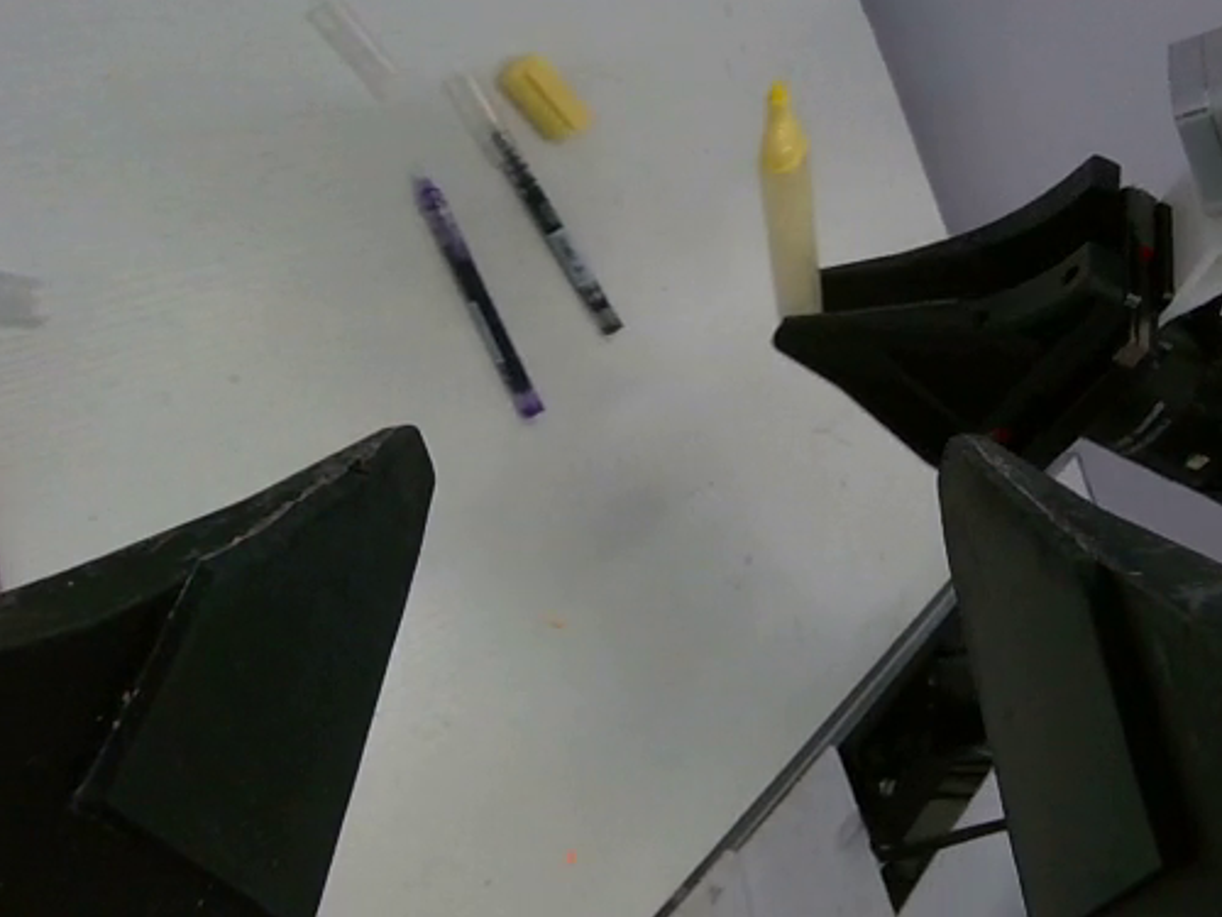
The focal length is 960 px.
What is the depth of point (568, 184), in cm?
48.5
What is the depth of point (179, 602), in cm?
8.3
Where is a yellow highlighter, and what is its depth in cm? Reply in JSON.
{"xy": [785, 145], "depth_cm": 29.6}
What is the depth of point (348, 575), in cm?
11.9
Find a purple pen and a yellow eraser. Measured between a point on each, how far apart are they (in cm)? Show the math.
Purple pen: at (431, 201), depth ≈ 41.8 cm
Yellow eraser: at (534, 89), depth ≈ 46.2 cm
Offset in the image plane ≈ 7.1 cm
Depth offset = 46.2 - 41.8 = 4.4 cm
Straight-line distance = √(offset in the image plane² + depth offset²) = √(7.1² + 4.4²) = 8.4 cm
